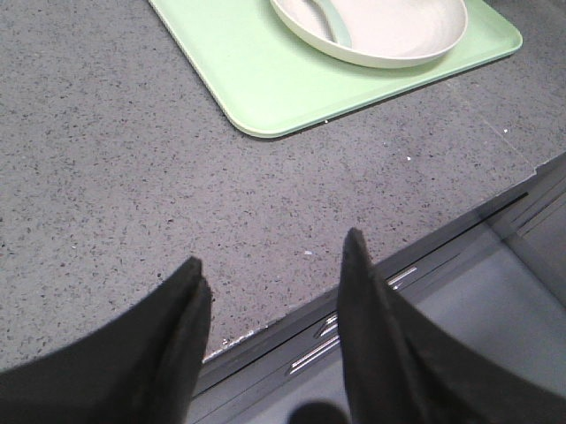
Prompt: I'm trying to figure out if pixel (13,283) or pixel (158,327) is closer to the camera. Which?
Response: pixel (158,327)

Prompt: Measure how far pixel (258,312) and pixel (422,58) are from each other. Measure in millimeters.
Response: 292 millimeters

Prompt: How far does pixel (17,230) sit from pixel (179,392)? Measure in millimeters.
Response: 247 millimeters

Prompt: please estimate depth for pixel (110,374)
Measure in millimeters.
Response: 67 millimeters

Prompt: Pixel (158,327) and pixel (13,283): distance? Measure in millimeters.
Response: 236 millimeters

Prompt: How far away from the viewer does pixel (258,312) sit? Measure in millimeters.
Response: 284 millimeters

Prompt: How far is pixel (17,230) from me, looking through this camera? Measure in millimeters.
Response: 288 millimeters

